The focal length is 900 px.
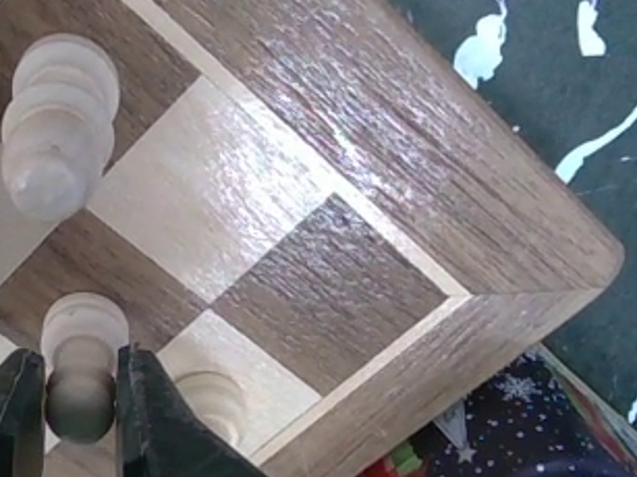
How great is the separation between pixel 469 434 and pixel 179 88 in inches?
3.41

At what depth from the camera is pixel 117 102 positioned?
0.135 m

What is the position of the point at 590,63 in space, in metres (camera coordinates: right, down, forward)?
(0.048, -0.032, 0.179)

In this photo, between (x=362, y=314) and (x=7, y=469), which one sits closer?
(x=7, y=469)

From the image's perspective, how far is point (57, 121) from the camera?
105mm

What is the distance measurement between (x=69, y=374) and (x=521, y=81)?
99mm

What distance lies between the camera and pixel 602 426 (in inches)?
7.57

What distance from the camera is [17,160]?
0.331ft

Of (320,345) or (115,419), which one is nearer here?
(115,419)

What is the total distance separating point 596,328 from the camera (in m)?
0.210

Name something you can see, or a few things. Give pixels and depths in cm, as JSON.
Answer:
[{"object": "light pawn", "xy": [81, 320], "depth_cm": 15.0}]

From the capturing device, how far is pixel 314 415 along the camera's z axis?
0.579 ft

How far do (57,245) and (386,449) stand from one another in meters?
0.078

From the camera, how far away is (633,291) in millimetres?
207

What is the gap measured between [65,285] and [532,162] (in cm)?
8.1

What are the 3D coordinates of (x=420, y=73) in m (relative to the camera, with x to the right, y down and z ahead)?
(0.015, -0.026, 0.147)

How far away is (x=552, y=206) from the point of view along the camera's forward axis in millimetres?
164

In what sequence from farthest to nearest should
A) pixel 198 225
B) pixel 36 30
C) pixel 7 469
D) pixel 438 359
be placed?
pixel 438 359
pixel 198 225
pixel 36 30
pixel 7 469
